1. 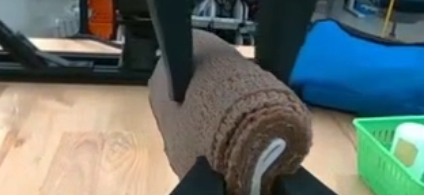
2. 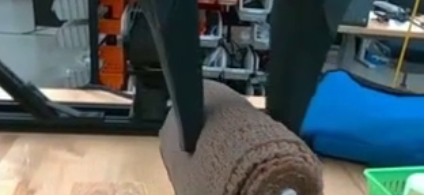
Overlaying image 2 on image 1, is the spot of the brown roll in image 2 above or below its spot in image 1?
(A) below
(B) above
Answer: A
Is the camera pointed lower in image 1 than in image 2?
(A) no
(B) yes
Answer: B
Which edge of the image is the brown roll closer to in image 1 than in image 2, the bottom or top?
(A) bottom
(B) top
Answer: B
